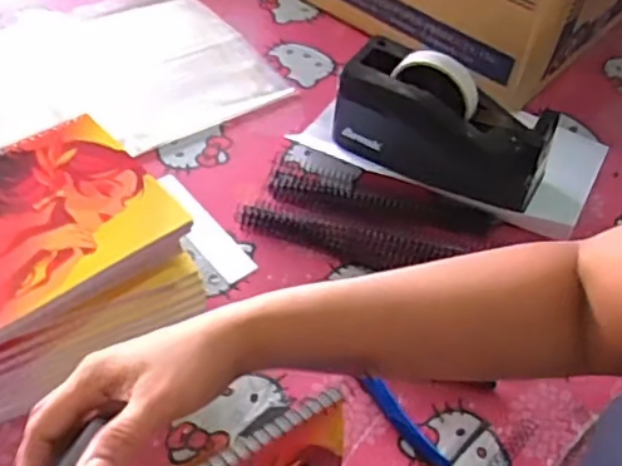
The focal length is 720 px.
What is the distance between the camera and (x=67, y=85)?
0.75 m

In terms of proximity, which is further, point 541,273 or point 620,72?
point 620,72

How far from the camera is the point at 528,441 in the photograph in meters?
0.53

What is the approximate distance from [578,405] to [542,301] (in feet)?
0.66

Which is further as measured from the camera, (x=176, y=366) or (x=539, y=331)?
(x=539, y=331)

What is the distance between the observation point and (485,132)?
25.43 inches

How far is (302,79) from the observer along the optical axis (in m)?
0.80

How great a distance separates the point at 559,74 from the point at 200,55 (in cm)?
41.6

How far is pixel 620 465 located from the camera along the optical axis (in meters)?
0.28

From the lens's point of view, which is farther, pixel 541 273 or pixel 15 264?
pixel 15 264

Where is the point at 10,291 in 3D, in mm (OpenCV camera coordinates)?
(-192, 37, 467)

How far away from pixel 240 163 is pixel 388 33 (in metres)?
0.25

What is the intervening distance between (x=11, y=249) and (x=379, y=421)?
0.941 feet

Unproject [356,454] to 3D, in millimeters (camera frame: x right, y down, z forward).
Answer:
(33, 160, 517)

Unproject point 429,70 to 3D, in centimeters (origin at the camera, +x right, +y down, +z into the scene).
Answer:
(10.5, -14.4, 63.5)

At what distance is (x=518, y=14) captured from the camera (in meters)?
0.70

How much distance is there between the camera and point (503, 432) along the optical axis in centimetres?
53.4

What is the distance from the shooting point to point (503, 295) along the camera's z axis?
39.4 cm

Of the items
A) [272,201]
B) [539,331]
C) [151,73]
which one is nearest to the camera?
[539,331]

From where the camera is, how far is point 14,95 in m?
0.74

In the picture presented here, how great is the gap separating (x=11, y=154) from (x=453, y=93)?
14.55 inches

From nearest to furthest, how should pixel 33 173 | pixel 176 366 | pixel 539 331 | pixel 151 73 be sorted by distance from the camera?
pixel 176 366, pixel 539 331, pixel 33 173, pixel 151 73

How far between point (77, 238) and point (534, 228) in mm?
388
